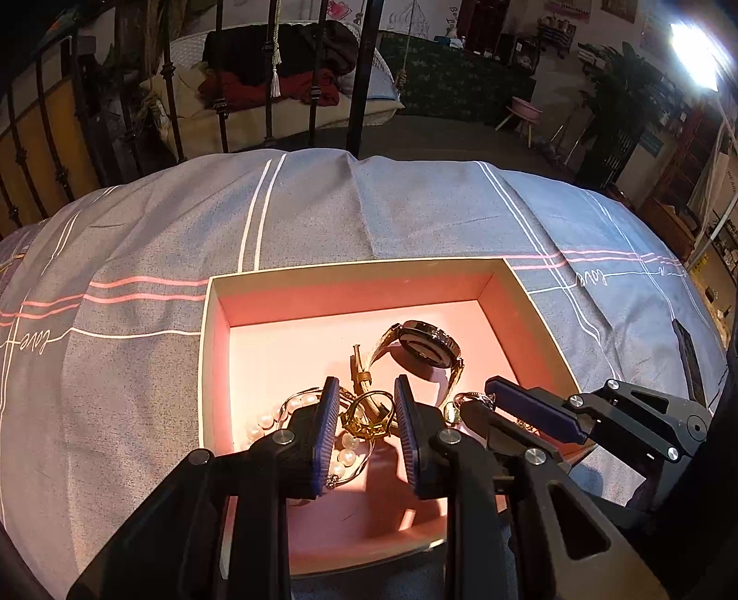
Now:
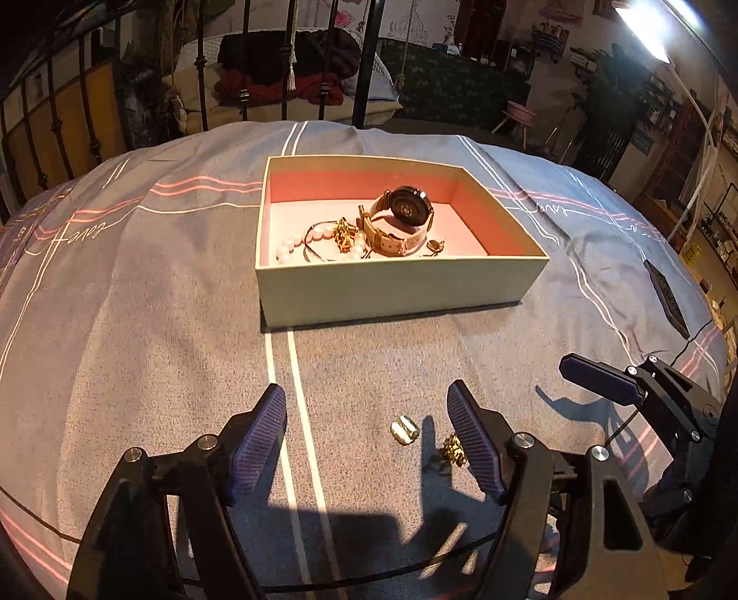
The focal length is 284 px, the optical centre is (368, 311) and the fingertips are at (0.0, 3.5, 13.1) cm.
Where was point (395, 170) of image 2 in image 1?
[408, 273]
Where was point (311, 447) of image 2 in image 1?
out of view
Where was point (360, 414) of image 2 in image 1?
out of view
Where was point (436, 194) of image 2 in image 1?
[461, 292]
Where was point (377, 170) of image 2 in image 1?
[381, 276]
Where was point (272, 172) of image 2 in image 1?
[221, 294]
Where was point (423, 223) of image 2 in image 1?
[446, 367]
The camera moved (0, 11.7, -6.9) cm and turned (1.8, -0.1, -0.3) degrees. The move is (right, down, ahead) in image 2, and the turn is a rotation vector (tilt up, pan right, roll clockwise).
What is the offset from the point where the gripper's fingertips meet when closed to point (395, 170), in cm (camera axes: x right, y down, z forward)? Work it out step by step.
Same point in image 1: (408, 273)
Lens distortion: too large to triangulate
Depth ≈ 25.0 cm
Right of the camera ≈ 2.7 cm
Down from the camera ≈ -13.6 cm
From the fingertips = (right, down, depth) - fingertips = (2.7, -13.6, 25.0) - (0.0, 3.5, 13.1) = (2.7, -17.1, 11.9) cm
Between the fingers? no
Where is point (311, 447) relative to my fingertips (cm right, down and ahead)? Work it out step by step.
Same point in image 1: out of view, so can't triangulate
Depth ≈ 12.2 cm
Right of the camera ≈ -2.7 cm
Down from the camera ≈ 6.4 cm
From the fingertips = (right, down, depth) - fingertips = (-2.7, 6.4, 12.2) - (0.0, 3.5, 13.1) = (-2.7, 2.9, -0.9) cm
Between the fingers? no
